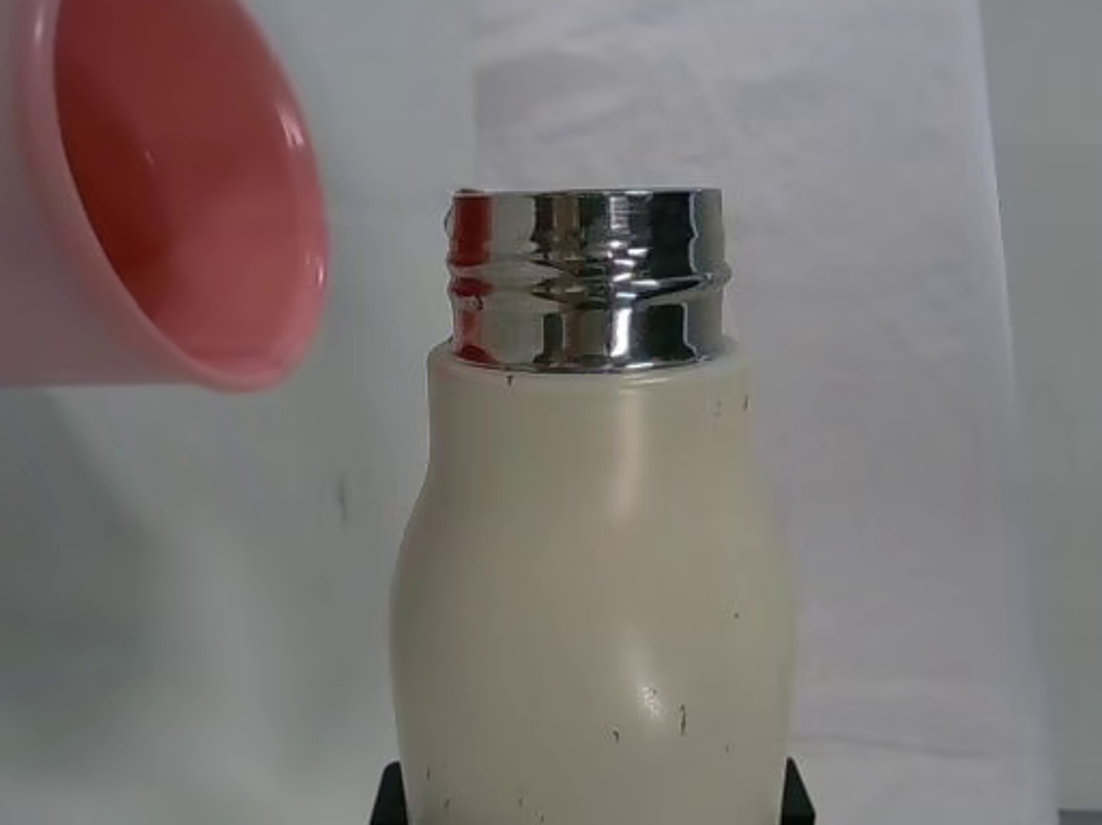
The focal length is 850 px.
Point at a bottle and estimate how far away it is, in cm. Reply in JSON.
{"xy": [596, 606], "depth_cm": 11.5}
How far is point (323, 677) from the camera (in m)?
0.299
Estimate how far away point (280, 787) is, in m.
0.269
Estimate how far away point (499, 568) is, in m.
0.117
